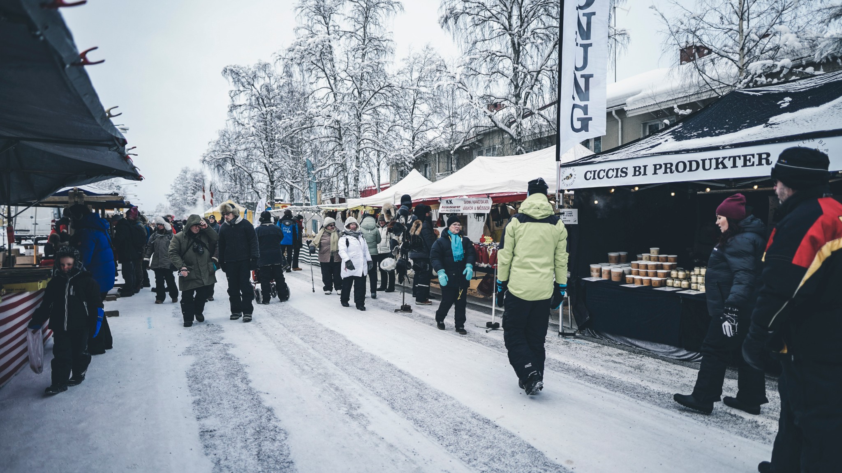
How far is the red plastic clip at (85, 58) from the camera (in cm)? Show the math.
Edge pixels: (78, 64), (104, 59)
Real size ≈ 12.8 cm
Size in the image = √((104 − 78)² + (64 − 59)²) = 26 px
Focal length ≈ 440 px
Depth = focal length × real size ÷ size in the image = 440 × 12.8 ÷ 26 = 216.6 cm
